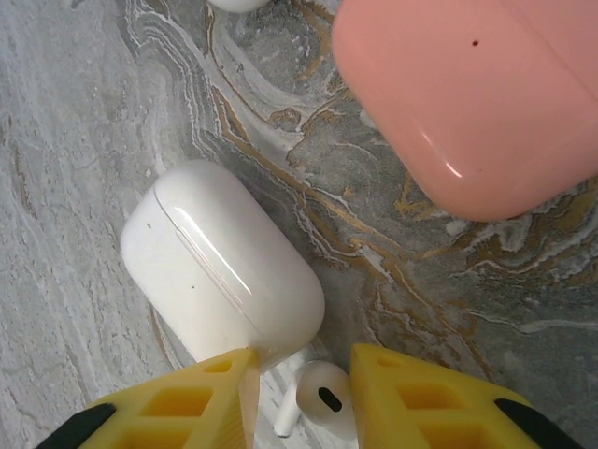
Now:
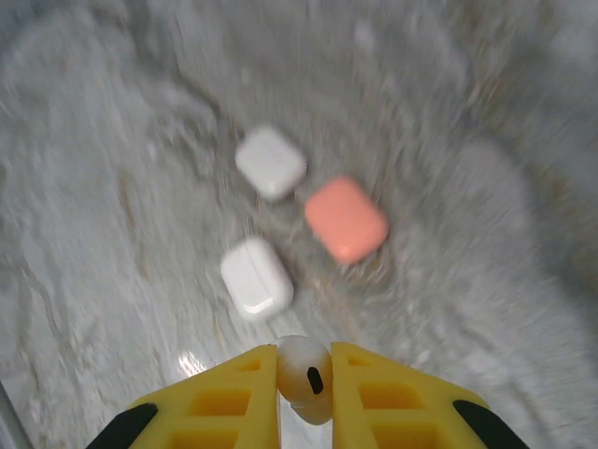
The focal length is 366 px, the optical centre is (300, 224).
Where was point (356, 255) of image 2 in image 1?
[522, 201]
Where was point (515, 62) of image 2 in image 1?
out of view
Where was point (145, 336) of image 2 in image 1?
[51, 321]
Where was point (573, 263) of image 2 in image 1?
out of view
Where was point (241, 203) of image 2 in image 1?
[174, 36]
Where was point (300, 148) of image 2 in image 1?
out of view
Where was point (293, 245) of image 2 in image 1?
[307, 149]
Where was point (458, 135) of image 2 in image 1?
out of view
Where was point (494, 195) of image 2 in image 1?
out of view
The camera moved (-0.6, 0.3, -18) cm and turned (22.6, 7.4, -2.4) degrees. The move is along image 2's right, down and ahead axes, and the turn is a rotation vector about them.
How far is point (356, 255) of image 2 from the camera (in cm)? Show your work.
Match in image 1: (522, 201)
Lens distortion: small
Without the rotation = (522, 201) rotated by (-22.6, -7.4, 2.4) degrees = (470, 355)
Shift in x = 470 - 356 = 114 px
Pixels from centre = 470 - 300 = 170 px
Depth = (focal length × move right - pixels from centre × move ahead) / shift = (366 × (-0.6) - 170 × (-18)) / 114 = (-219.6 - (-3060)) / 114 = 2840.4 / 114 = 24.9 cm
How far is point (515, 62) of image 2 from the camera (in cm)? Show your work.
Match in image 1: out of view, so can't triangulate
Depth by eye ≈ 26.7 cm
